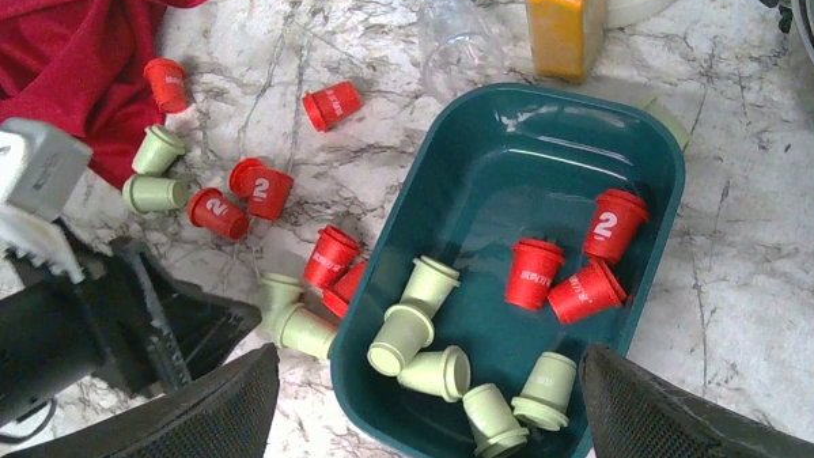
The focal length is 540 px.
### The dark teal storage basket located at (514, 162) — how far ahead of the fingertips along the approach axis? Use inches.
around 10 in

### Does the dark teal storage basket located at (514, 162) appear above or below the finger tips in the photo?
above

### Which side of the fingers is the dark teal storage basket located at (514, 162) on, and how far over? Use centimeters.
right by 6 cm

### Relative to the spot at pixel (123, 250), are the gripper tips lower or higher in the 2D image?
lower

